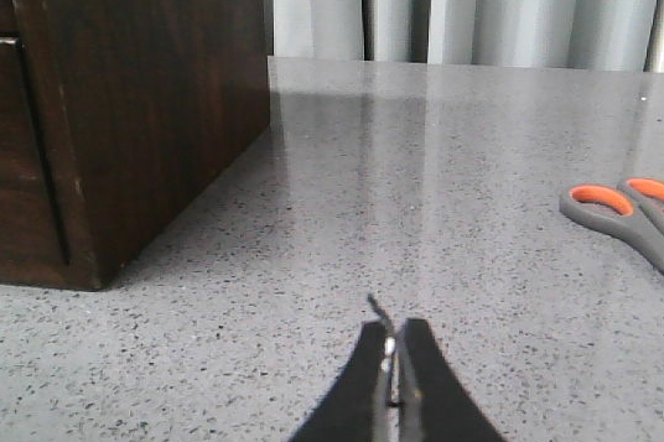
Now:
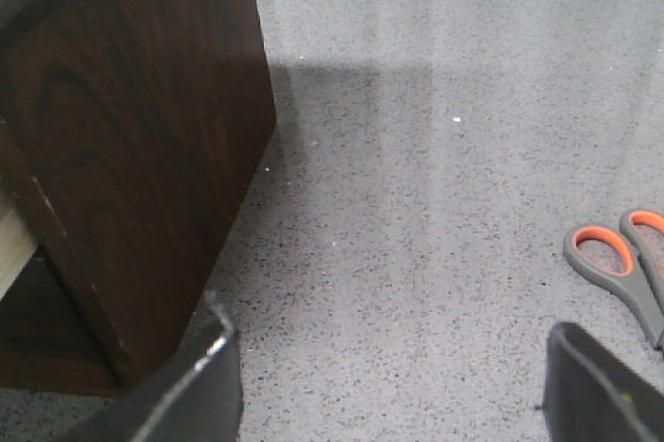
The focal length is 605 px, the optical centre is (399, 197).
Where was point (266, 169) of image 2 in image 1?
[256, 149]
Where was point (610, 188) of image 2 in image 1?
[604, 173]
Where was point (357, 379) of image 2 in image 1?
[335, 285]
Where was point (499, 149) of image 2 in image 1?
[492, 147]
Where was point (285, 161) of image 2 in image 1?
[275, 145]
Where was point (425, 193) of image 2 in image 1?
[416, 169]
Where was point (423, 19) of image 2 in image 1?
[417, 75]
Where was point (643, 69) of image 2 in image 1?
[629, 108]
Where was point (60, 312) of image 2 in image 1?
[19, 130]
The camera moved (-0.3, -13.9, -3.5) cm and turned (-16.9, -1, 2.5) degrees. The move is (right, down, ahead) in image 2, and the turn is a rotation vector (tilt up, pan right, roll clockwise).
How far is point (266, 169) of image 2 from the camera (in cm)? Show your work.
Match in image 1: (256, 149)
Lens distortion: small
With the camera's turn undone = (256, 149) rotated by (16.9, 1, -2.5) degrees = (252, -33)
Parallax in y = -33 − 169 = -202 px
Pixels from centre = -33 − 197 = -230 px
Depth = (focal length × move down − pixels from centre × move ahead) / parallax = (605 × (-13.9) − (-230) × (-3.5)) / (-202) = (-8409.5 − 805) / (-202) = -9214.5 / (-202) = 45.6 cm
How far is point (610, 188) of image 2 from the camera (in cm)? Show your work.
Match in image 1: (604, 173)
Lens distortion: small
With the camera's turn undone = (604, 173) rotated by (16.9, 1, -2.5) degrees = (623, -24)
Parallax in y = -24 − 188 = -212 px
Pixels from centre = -24 − 197 = -221 px
Depth = (focal length × move down − pixels from centre × move ahead) / parallax = (605 × (-13.9) − (-221) × (-3.5)) / (-212) = (-8409.5 − 773.5) / (-212) = -9183 / (-212) = 43.3 cm
